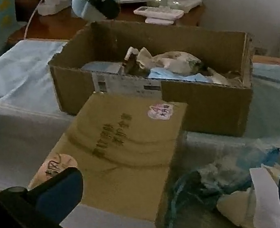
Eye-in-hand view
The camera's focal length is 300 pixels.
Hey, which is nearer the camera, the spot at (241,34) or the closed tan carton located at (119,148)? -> the closed tan carton located at (119,148)
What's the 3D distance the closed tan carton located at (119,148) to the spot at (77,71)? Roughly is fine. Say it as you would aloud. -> thirteen centimetres
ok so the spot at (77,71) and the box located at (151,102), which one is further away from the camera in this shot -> the spot at (77,71)
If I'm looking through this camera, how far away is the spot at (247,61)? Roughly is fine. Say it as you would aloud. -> thirty-two centimetres
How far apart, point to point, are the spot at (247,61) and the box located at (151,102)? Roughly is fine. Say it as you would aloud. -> thirteen centimetres
